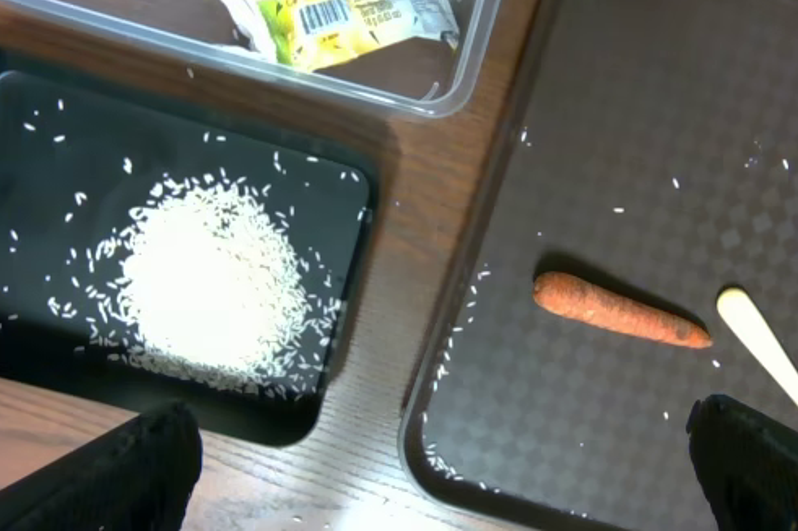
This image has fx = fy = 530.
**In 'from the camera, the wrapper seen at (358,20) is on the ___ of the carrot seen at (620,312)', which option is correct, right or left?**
Left

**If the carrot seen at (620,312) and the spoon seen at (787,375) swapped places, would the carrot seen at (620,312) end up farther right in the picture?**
Yes

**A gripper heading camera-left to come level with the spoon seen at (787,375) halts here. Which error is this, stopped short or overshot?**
Overshot

